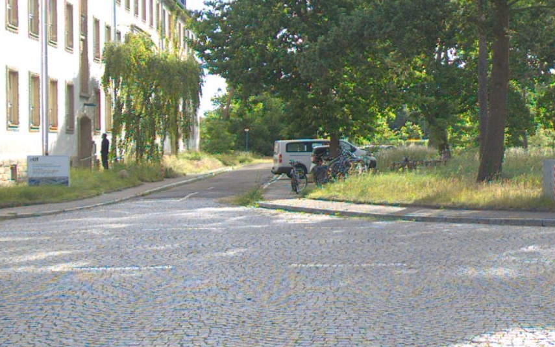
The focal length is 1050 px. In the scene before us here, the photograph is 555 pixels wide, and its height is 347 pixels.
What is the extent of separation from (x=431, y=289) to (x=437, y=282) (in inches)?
21.8

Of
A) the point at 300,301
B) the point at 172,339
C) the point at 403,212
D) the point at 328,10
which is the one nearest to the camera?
the point at 172,339

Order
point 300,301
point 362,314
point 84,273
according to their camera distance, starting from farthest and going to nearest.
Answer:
point 84,273
point 300,301
point 362,314

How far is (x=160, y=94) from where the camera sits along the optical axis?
54.3 m

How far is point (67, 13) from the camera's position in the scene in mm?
49523

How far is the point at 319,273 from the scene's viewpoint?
42.4ft

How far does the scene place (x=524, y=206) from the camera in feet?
76.1

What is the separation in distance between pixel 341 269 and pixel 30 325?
4.55 meters

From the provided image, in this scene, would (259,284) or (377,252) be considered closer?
(259,284)

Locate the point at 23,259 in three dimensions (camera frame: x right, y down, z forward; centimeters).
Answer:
(-351, 114, 1535)

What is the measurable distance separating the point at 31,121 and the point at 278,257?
29339 mm

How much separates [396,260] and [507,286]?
115 inches

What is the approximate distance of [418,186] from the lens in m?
30.1

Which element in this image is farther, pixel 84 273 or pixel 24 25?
pixel 24 25

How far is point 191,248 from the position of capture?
1612 cm

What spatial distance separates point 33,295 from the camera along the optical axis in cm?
1171

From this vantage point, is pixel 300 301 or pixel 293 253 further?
pixel 293 253

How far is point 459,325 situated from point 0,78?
32.1 metres

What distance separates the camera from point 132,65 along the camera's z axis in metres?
53.5

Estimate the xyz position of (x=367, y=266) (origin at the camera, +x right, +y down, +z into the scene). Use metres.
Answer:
(1.15, 1.14, 13.42)

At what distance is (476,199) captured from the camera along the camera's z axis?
80.8ft

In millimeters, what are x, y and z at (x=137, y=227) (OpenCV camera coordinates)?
(-2704, 997, 21134)

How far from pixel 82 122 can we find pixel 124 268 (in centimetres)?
3984
